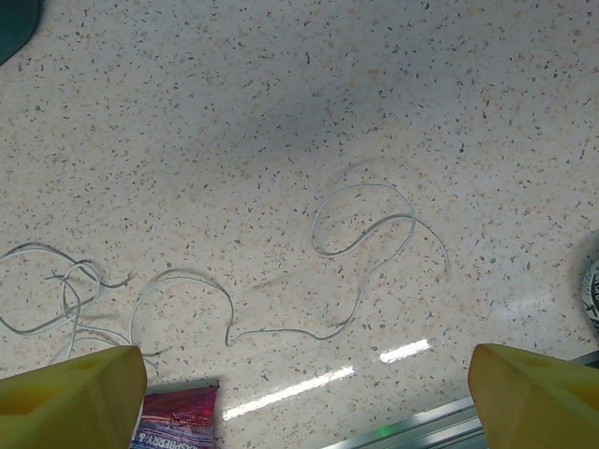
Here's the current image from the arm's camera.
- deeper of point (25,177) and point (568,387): point (25,177)
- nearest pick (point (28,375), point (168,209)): point (28,375)
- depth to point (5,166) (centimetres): 26
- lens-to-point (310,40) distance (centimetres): 25
